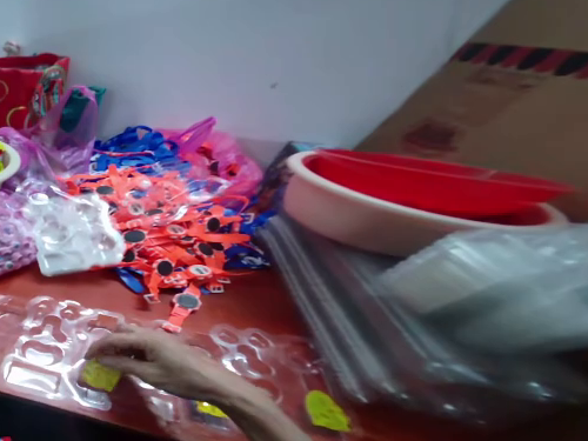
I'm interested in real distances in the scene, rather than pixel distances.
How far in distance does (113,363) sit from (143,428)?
0.327ft

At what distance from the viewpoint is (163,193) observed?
70.6 cm

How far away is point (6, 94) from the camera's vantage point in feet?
2.096

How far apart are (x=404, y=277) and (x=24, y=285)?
438 mm

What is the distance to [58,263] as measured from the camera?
0.492 metres

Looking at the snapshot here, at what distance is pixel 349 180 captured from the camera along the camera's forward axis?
0.706 meters

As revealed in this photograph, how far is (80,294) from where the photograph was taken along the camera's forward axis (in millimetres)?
513

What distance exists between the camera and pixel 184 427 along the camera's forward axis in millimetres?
394

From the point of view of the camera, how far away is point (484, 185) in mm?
739

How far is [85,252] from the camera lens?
1.710ft

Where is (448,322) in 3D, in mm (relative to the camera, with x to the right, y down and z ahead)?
(140, 141, 557)

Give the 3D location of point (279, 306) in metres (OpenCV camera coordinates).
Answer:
(0.005, 0.172, 0.710)

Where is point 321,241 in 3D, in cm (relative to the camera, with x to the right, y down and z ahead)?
(5.0, 4.1, 76.4)

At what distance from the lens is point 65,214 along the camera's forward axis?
555mm

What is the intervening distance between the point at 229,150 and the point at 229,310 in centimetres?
48.4
